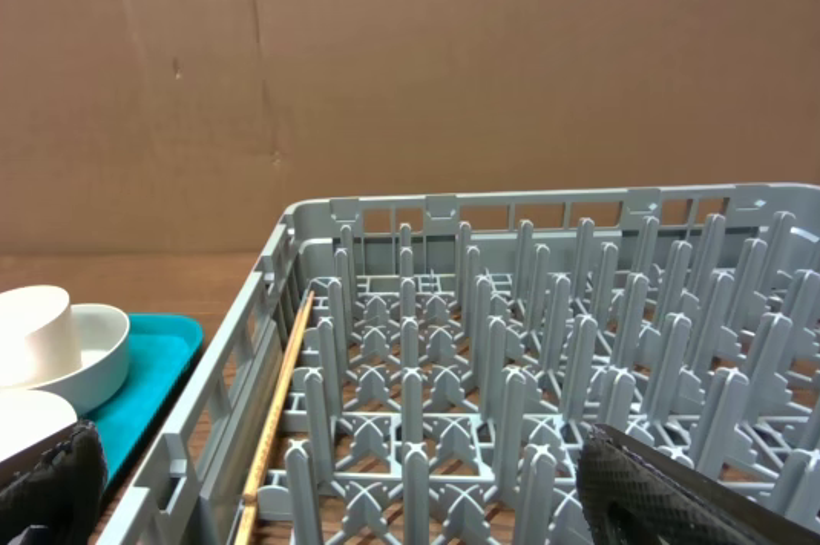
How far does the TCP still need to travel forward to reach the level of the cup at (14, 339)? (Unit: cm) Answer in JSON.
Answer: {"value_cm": 20.6}
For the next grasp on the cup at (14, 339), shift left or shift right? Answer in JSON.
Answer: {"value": "left"}
